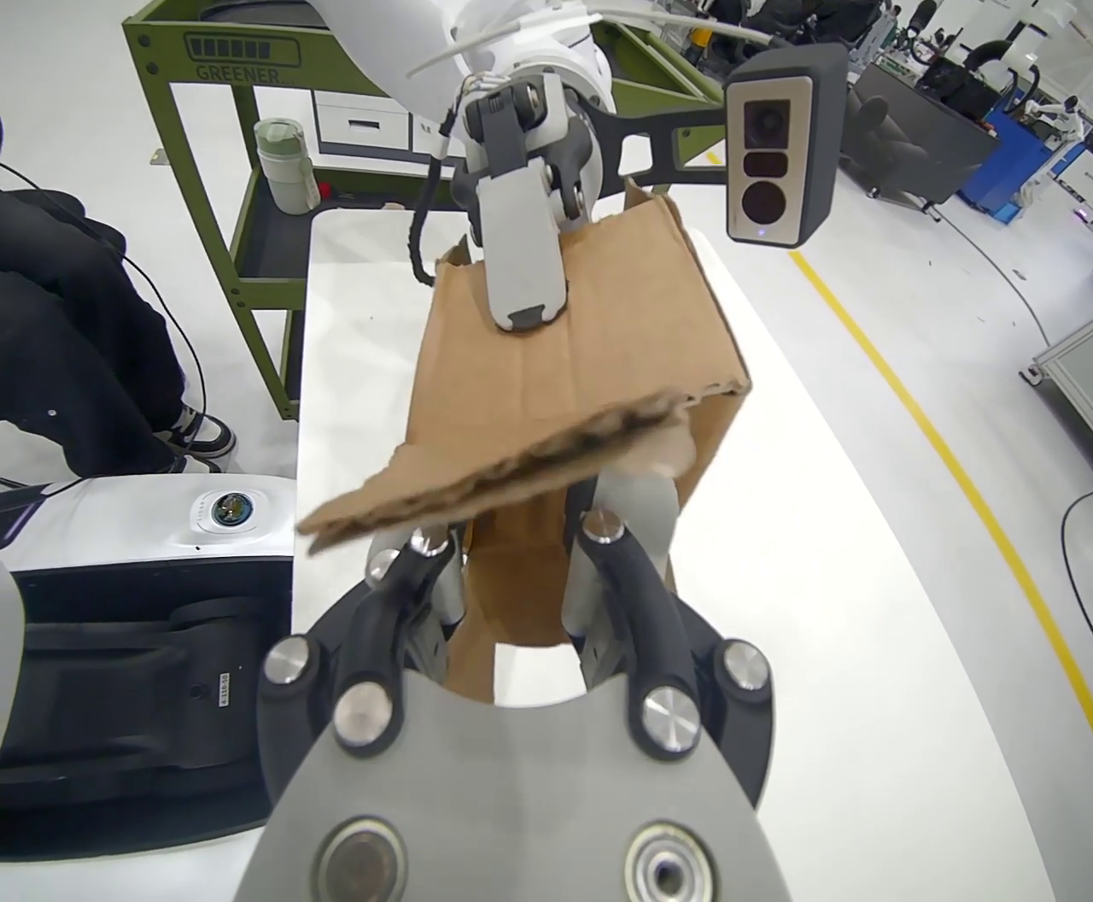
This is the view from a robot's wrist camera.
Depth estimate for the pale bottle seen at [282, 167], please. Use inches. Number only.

26.1

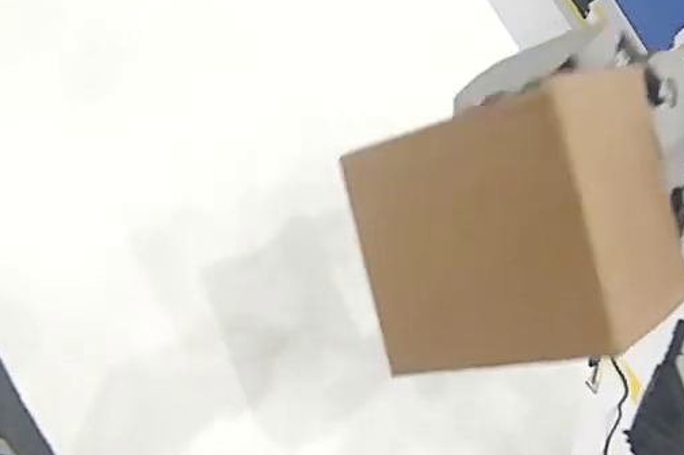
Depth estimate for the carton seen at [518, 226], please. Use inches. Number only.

7.5

